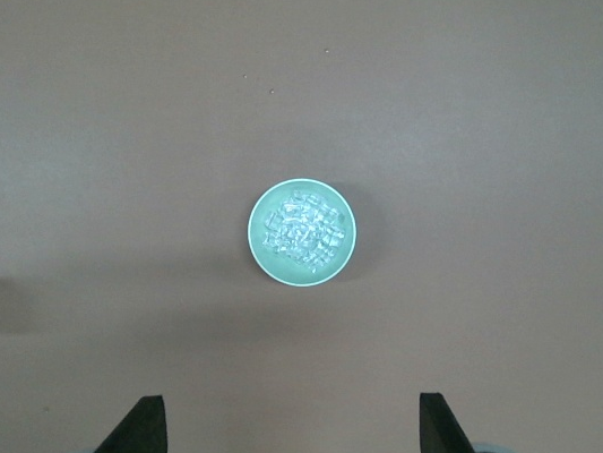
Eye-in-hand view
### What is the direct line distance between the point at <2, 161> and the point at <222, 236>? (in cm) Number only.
31.8

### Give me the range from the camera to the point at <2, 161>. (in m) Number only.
0.618

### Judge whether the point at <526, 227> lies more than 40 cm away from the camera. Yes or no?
Yes.

